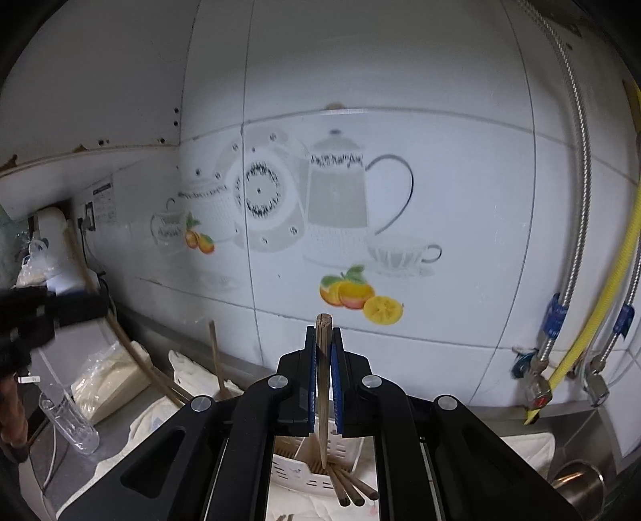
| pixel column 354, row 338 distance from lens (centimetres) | 30.0 |
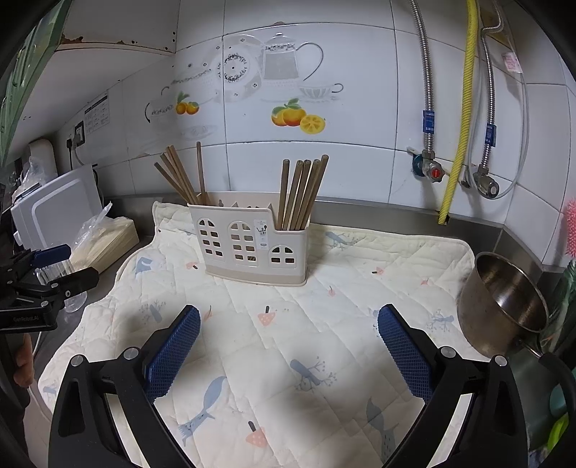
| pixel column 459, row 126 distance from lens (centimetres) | 27.4 |
